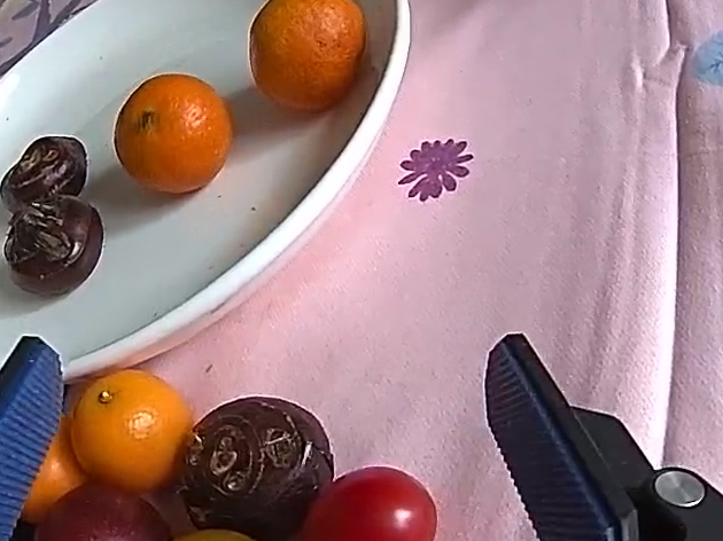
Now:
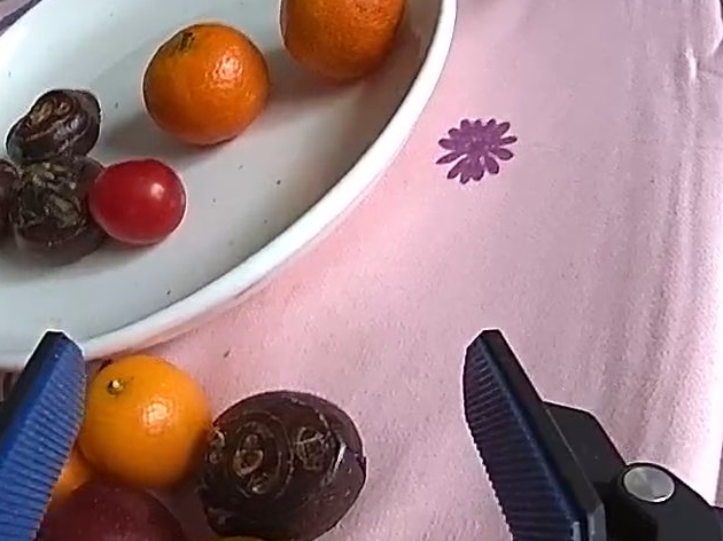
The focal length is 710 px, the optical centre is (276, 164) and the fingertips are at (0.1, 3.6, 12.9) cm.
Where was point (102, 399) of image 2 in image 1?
[93, 409]
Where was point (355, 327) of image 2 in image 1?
[324, 338]
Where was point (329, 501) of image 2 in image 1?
[298, 495]
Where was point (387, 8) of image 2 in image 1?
[346, 42]
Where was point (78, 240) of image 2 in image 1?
[68, 271]
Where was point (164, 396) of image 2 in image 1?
[149, 405]
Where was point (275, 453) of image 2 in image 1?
[246, 453]
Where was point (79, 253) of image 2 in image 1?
[70, 284]
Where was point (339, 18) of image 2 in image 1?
[301, 55]
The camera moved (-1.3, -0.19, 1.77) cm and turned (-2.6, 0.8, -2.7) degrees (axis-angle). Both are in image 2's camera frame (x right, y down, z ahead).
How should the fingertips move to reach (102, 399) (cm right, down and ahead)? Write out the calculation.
Same point in image 1: (93, 409)
Lens distortion: too large to triangulate
Depth by eye ≈ 16.8 cm
Right of the camera ≈ -4.4 cm
Down from the camera ≈ 5.9 cm
Offset = (right, down, depth) - fingertips = (-4.4, 5.9, 16.8) - (0.1, 3.6, 12.9) = (-4.5, 2.3, 3.9) cm
Between the fingers? no
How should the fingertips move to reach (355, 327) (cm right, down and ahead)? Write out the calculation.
Same point in image 1: (324, 338)
Lens distortion: small
With the camera's turn undone = (324, 338) rotated by (2.6, -0.8, 2.7) degrees = (306, 306)
Shift in x = 306 - 355 = -49 px
Pixels from centre = 306 - 276 = 30 px
Depth = (focal length * move right - pixels from centre * move ahead) / shift = (710 * (-1.3) - 30 * 1.77) / (-49) = (-923 - 53.1) / (-49) = -976.1 / (-49) = 19.9 cm
Right of the camera ≈ 2.3 cm
Down from the camera ≈ 4.7 cm
Offset = (right, down, depth) - fingertips = (2.3, 4.7, 19.9) - (0.1, 3.6, 12.9) = (2.2, 1.1, 7.0) cm
Between the fingers? no
